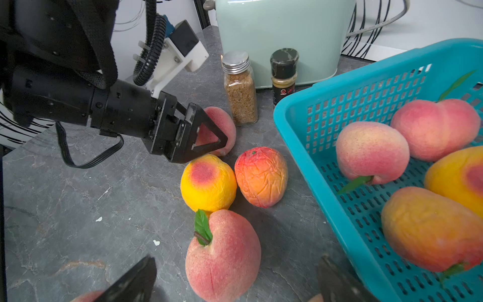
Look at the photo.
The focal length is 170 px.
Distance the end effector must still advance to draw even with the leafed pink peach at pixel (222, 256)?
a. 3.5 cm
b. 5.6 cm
a. 3.5 cm
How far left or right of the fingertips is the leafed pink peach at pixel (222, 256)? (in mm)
14 mm left
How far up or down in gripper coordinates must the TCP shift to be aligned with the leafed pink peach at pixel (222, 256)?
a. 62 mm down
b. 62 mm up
a. 62 mm down
